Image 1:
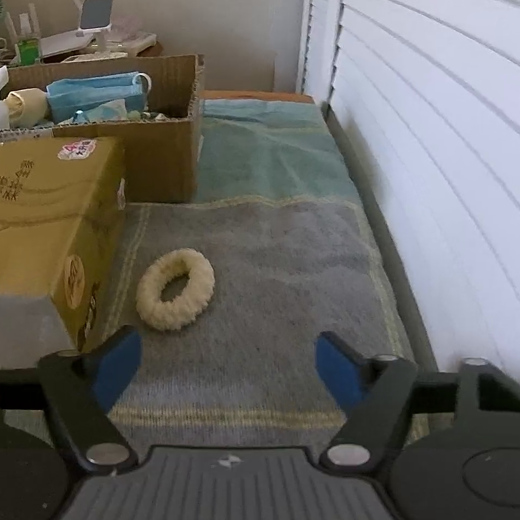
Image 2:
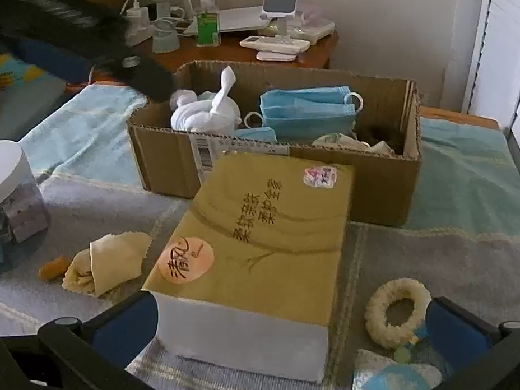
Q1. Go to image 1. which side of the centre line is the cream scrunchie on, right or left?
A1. left

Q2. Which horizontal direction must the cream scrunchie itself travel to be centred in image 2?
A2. left

